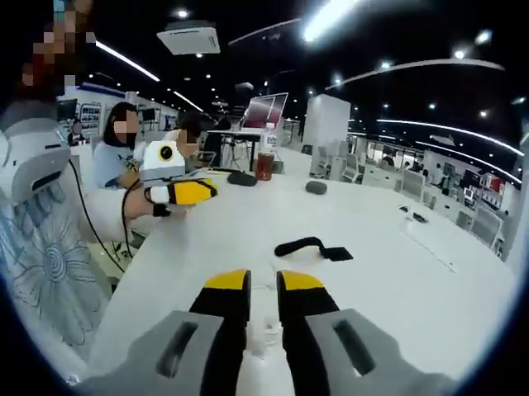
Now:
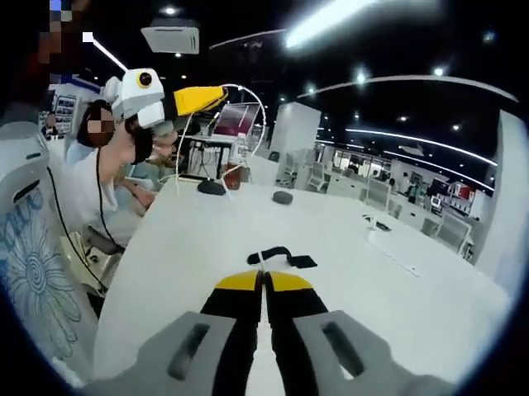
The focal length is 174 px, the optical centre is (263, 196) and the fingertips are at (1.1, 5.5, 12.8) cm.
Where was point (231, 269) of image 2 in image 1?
[256, 261]
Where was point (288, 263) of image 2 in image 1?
[320, 255]
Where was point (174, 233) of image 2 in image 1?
[199, 223]
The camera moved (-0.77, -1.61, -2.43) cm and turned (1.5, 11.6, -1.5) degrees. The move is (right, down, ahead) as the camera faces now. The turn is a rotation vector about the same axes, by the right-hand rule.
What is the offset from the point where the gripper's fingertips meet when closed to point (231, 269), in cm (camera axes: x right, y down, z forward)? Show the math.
In image 1: (256, 261)
Lens distortion: too large to triangulate
Depth by eye ≈ 23.8 cm
Right of the camera ≈ -4.8 cm
Down from the camera ≈ 10.9 cm
From the fingertips = (right, down, depth) - fingertips = (-4.8, 10.9, 23.8) - (1.1, 5.5, 12.8) = (-5.9, 5.4, 11.0) cm
Between the fingers? no
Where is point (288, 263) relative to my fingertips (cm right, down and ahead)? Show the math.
In image 1: (320, 255)
Lens distortion: small
Corrected for the turn = (320, 255) rotated by (-1.5, -11.6, 1.5) degrees = (282, 258)
Disparity in x = 282 - 288 = -6 px, too small to triangulate
Depth by eye ≈ 28.2 cm
Right of the camera ≈ 4.2 cm
Down from the camera ≈ 11.7 cm
From the fingertips = (right, down, depth) - fingertips = (4.2, 11.7, 28.2) - (1.1, 5.5, 12.8) = (3.1, 6.2, 15.4) cm
Between the fingers? no
